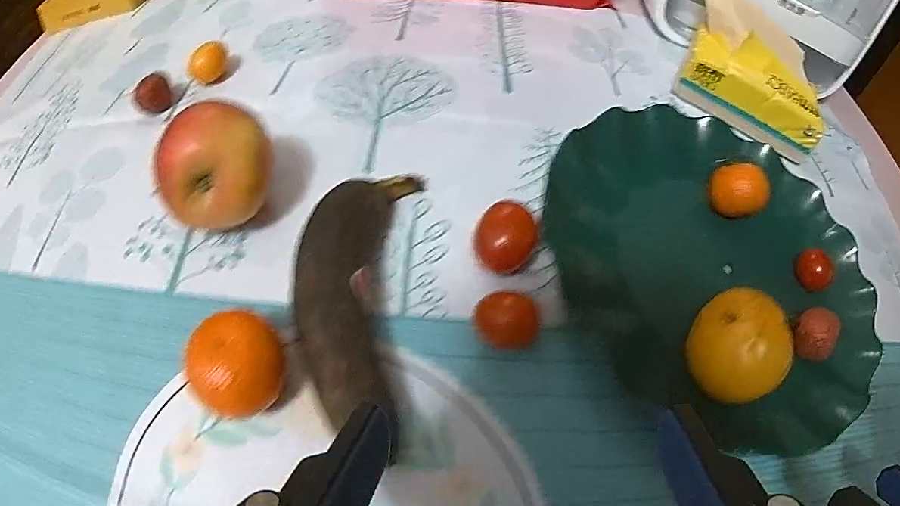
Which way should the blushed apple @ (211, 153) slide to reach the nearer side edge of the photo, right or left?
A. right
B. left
B
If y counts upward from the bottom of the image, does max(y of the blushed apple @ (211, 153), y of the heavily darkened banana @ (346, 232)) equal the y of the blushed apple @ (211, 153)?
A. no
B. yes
B
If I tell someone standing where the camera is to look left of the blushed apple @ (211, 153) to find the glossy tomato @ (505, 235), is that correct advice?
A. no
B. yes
A
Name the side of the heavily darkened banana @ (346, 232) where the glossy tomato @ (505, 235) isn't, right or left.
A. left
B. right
A
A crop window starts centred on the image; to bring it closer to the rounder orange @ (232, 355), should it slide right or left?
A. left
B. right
A
